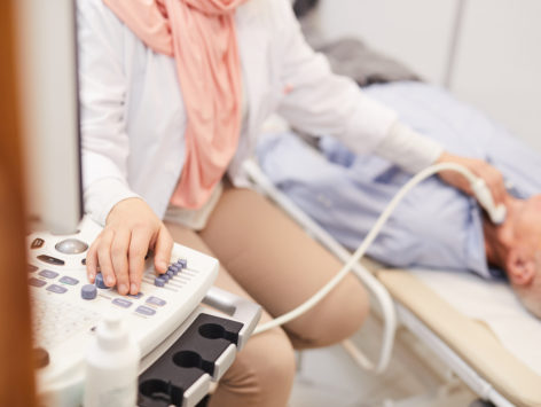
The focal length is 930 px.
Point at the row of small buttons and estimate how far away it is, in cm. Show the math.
Position in the image: (170, 272)
Edge pixels: (155, 284), (186, 260)
Size in the image = sqrt((186 - 155)^2 + (284 - 260)^2) = 39 px
Physical size: about 5.5 cm
Depth = focal length * physical size / size in the image = 930 * 5.5 / 39 = 131.2 cm
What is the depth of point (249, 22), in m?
1.751
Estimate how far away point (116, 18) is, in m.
1.515
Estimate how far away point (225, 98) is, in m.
1.697
